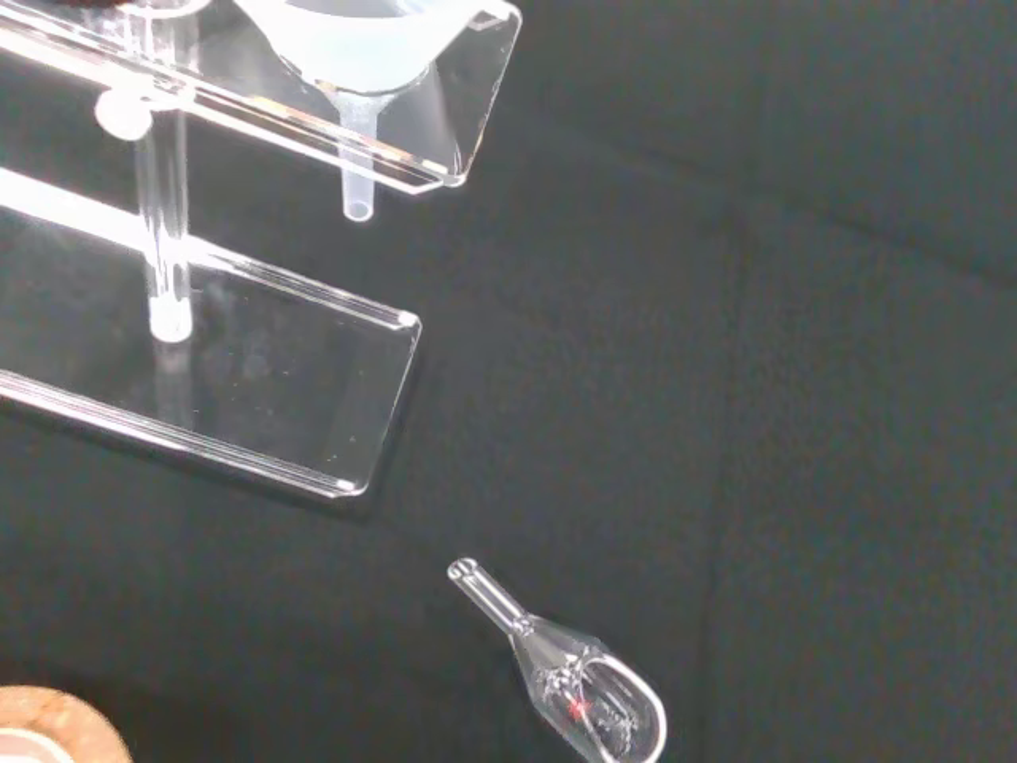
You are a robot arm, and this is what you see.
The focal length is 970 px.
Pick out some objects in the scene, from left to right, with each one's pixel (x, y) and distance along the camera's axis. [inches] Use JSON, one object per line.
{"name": "round cork ring", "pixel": [45, 725], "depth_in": 12.0}
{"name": "clear acrylic rack", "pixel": [137, 326], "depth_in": 16.5}
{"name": "white plastic funnel", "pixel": [363, 46], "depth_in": 9.6}
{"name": "clear glass funnel", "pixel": [596, 703], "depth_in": 14.9}

